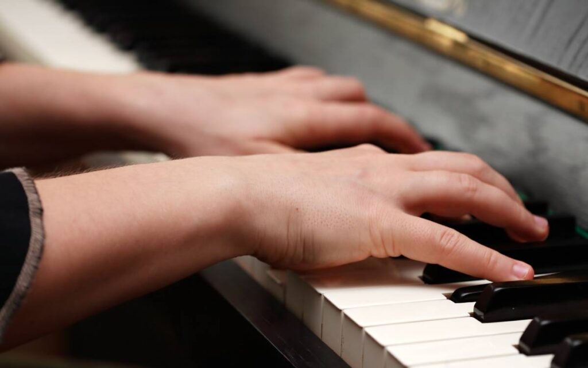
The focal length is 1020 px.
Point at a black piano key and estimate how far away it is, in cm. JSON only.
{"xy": [501, 235], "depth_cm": 50.4}
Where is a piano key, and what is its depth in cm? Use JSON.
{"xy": [373, 299], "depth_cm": 45.2}
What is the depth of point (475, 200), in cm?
48.5
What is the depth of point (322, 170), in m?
0.487
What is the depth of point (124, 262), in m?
0.437
